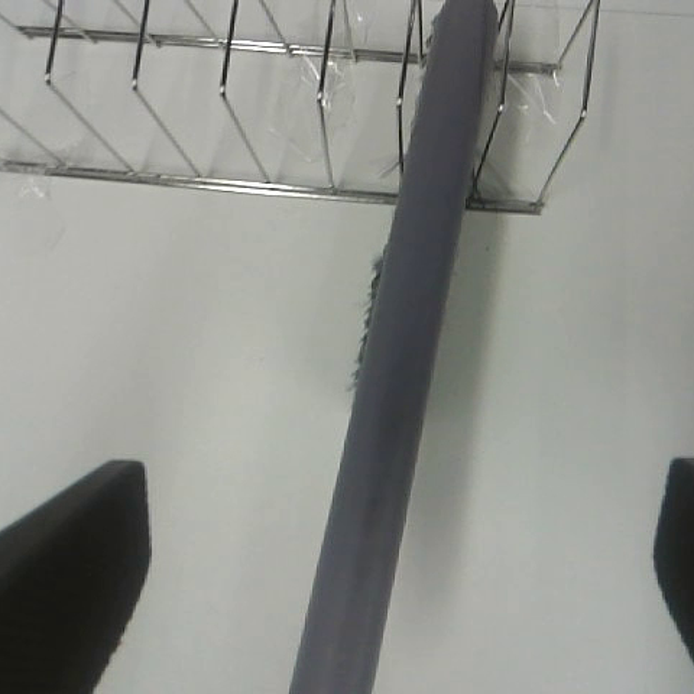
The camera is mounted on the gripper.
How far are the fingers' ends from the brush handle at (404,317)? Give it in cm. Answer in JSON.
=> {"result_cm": 16.2}
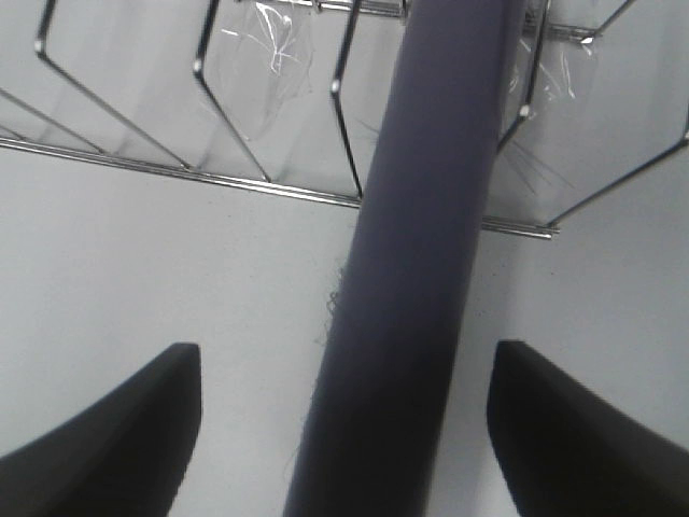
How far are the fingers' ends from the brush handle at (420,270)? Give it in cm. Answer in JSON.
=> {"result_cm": 3.0}
